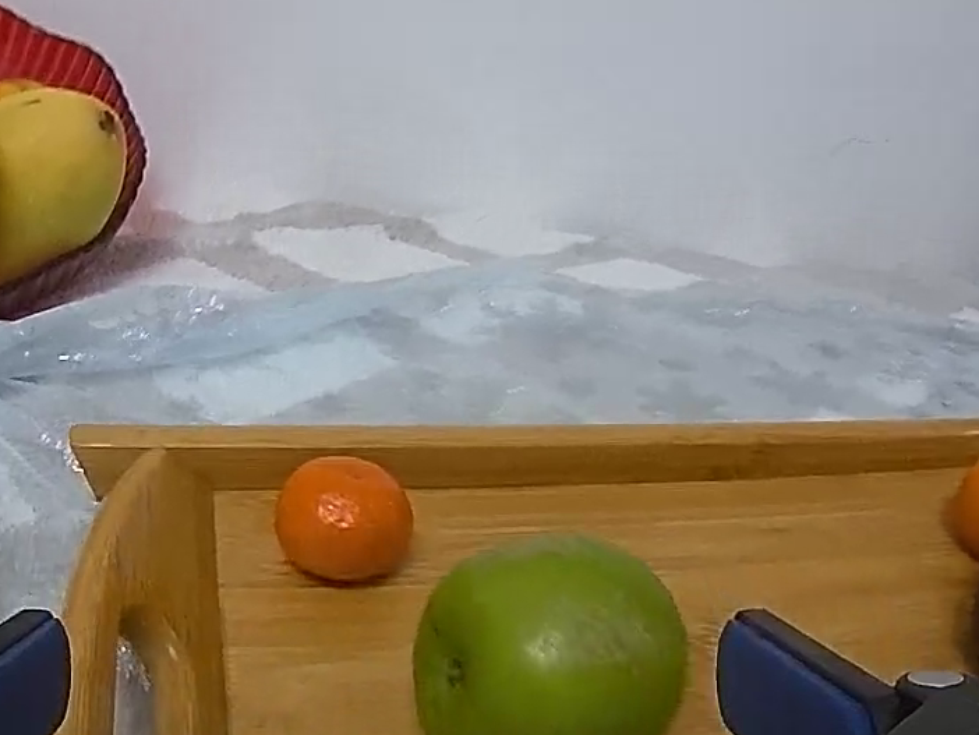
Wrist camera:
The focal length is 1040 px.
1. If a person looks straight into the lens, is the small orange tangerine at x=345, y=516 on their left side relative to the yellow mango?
yes
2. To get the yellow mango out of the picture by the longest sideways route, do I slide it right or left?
right
